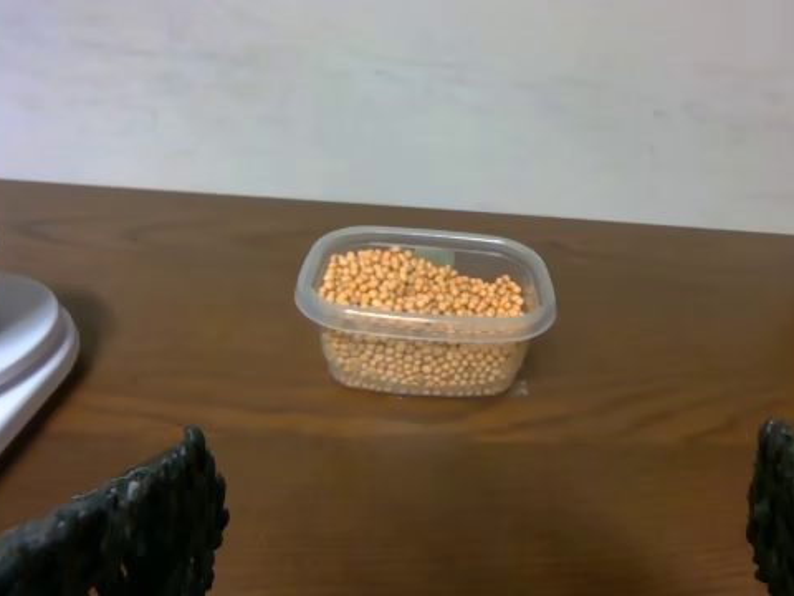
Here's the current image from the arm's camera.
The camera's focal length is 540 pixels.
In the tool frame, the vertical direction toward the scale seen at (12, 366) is down.
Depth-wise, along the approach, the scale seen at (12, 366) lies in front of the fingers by 171 mm.
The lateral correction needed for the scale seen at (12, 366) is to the left.
